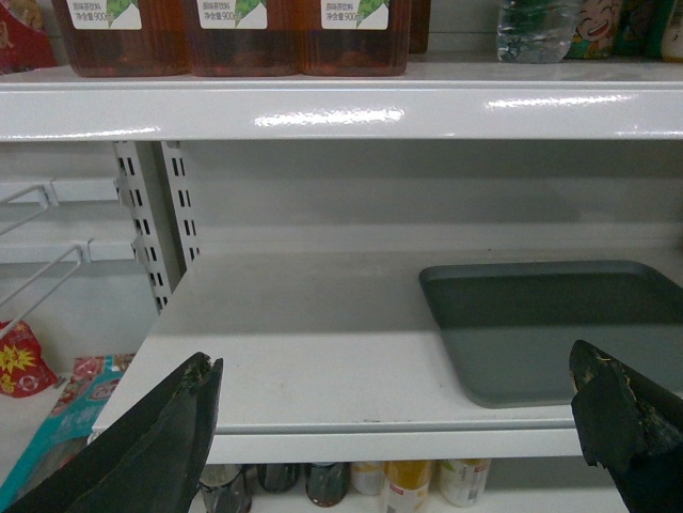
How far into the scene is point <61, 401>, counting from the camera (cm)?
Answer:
Maybe 69.0 cm.
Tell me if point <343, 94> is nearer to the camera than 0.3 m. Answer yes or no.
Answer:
Yes.
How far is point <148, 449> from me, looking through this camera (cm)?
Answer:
7.3 cm from the camera.
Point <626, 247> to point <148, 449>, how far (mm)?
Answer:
approx 797 mm
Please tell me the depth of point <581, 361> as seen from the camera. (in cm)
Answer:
It's about 9.6 cm away.
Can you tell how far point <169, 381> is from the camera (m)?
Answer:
About 0.085 m from the camera.
